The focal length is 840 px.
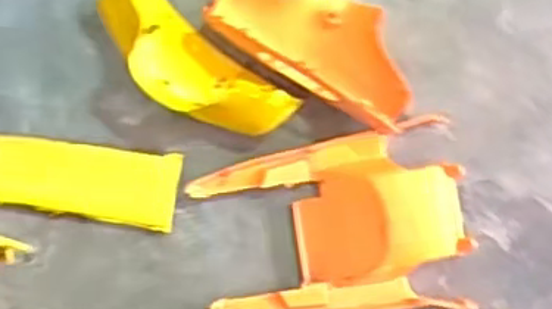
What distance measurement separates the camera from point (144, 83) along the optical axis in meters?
1.071

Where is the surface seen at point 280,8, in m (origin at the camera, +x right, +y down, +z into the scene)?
(0.006, -0.202, 1.163)

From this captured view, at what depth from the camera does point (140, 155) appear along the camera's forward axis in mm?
1153

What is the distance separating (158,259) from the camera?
3.836 ft

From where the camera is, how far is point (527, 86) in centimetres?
122.5

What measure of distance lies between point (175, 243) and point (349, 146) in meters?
0.276

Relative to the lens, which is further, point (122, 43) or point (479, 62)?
point (479, 62)

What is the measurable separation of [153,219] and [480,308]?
47.6 cm

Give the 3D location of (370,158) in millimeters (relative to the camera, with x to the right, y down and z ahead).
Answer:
(127, 5, 1152)

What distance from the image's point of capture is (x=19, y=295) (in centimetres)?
114.8

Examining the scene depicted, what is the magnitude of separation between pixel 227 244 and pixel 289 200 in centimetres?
10.6

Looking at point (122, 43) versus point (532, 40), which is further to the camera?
point (532, 40)

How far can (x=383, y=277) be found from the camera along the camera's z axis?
1.185 metres

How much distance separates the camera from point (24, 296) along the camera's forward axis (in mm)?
1147

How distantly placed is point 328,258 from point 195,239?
0.188m

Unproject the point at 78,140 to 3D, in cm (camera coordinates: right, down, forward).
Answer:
(-27.8, -2.0, 117.5)

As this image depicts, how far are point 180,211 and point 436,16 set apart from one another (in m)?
0.455

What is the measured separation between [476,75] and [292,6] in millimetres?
281

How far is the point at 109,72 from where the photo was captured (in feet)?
3.804

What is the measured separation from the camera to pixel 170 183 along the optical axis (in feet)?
3.758
